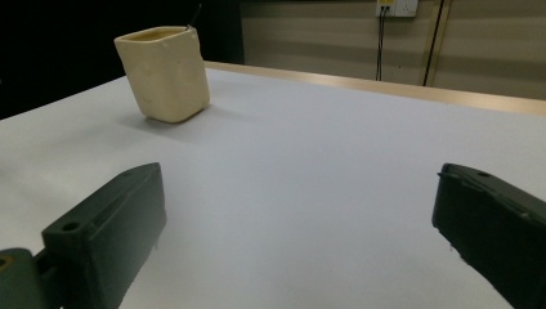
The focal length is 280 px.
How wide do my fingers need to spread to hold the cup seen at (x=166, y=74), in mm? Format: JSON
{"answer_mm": 95}

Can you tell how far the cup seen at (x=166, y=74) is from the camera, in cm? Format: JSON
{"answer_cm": 33.5}

